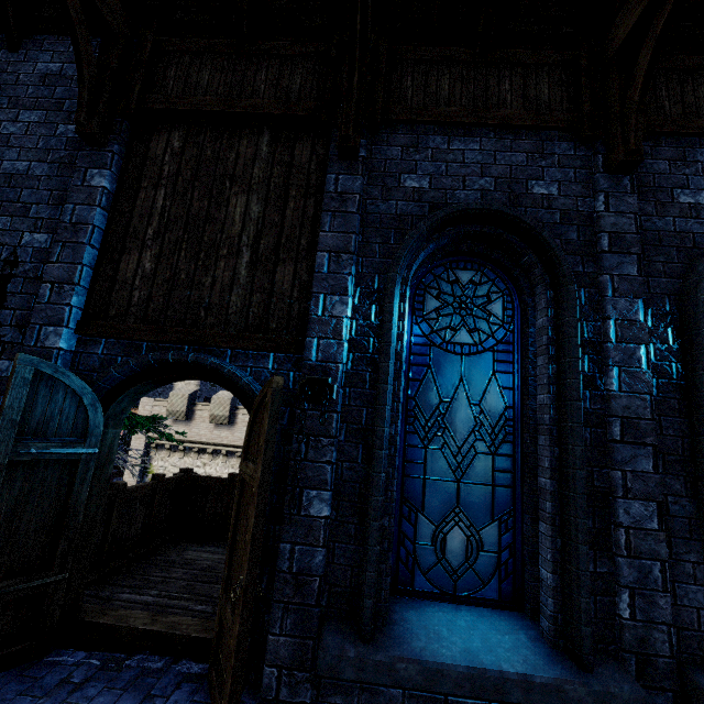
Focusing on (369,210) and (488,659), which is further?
(369,210)

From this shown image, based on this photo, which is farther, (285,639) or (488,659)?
(285,639)

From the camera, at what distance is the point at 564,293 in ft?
11.3

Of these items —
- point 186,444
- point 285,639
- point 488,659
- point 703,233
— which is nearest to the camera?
point 488,659

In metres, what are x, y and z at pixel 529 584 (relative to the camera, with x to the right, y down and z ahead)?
(1.72, 2.25, 3.40)

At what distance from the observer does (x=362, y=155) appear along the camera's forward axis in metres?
4.07

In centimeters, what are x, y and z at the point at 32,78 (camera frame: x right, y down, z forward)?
(-417, -356, 459)

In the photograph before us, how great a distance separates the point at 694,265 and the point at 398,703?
500cm

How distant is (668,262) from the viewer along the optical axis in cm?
372

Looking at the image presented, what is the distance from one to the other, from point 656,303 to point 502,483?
2.45m

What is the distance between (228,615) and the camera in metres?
2.90

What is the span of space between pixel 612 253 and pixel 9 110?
7.44 meters

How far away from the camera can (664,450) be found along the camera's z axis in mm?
3324

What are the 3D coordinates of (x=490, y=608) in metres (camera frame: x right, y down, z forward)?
(1.35, 2.52, 3.45)

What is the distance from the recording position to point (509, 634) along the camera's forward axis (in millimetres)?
3107

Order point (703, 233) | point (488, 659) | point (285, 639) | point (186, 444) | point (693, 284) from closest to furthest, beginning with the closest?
1. point (488, 659)
2. point (285, 639)
3. point (693, 284)
4. point (703, 233)
5. point (186, 444)

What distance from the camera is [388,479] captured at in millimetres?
3309

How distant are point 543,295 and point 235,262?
3.36m

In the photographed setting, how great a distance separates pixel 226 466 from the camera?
79.0 feet

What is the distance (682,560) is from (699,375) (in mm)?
1671

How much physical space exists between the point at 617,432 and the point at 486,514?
1472mm

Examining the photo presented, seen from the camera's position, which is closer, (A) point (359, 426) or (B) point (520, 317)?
(A) point (359, 426)

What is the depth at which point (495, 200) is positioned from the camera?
3953 mm
